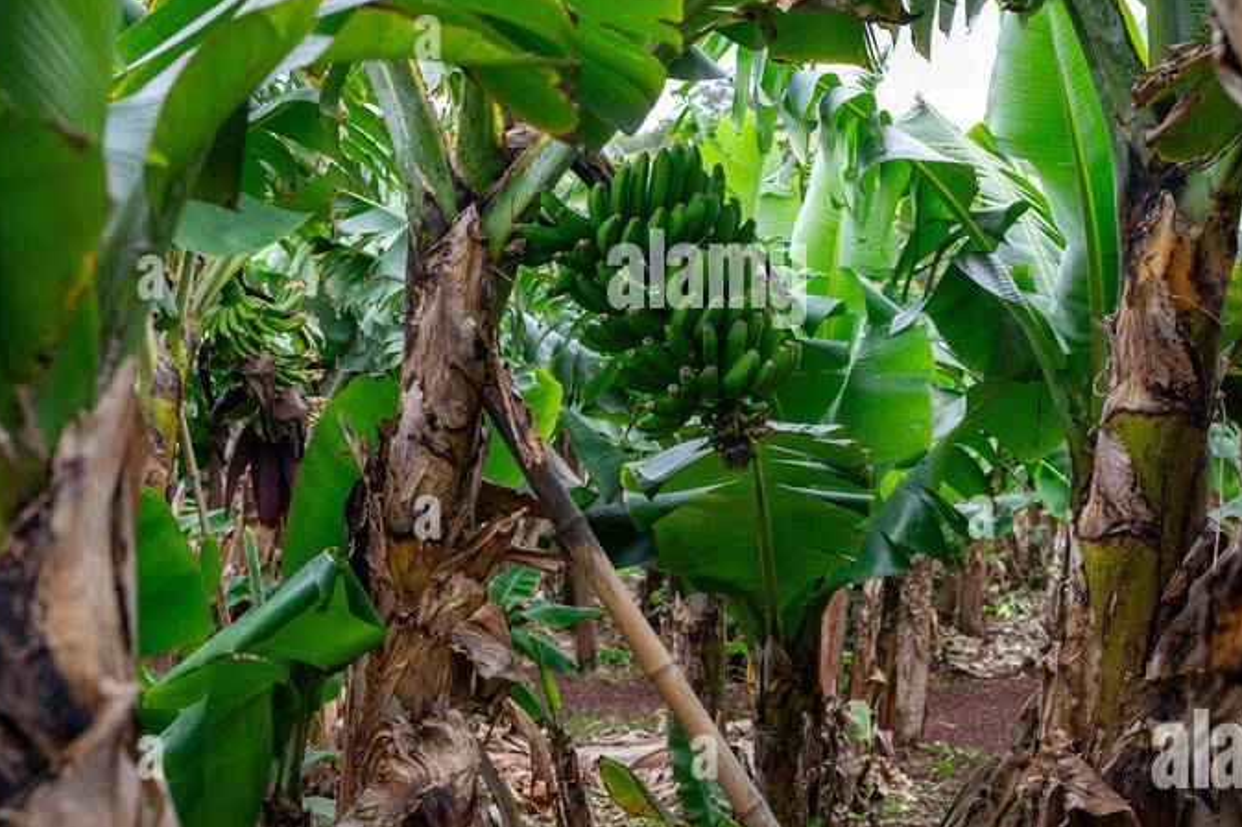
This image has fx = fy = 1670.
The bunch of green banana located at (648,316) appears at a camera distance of three hundred thirty-five centimetres.
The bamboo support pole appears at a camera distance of two hundred seventy-eight centimetres.
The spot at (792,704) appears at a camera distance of four hundred thirty-nine centimetres.
